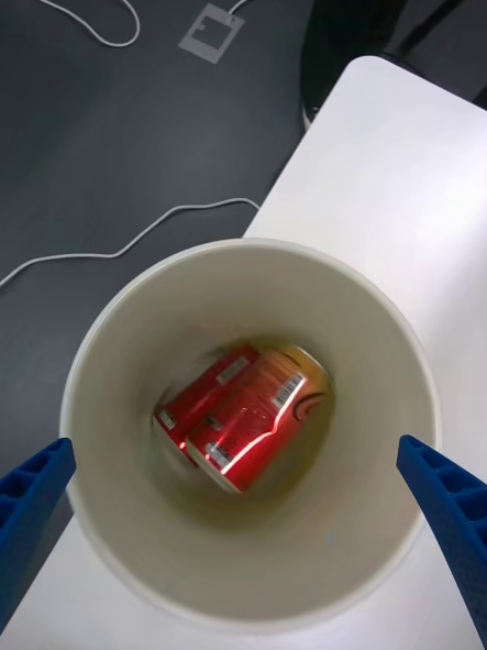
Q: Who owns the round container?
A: The photo can't tell.
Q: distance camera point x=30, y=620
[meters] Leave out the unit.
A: 0.40
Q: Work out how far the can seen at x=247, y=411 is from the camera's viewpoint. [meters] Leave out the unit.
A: 0.35
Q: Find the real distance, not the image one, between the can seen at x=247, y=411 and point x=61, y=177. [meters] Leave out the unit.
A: 1.30
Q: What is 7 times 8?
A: It's 56.
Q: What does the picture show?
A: A view between blue gripper fingers into a round off-white container with red, can-like items at the bottom, above a white surface and a dark floor with thin white cables.
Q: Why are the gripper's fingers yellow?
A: The gripper's fingers are blue, not yellow.
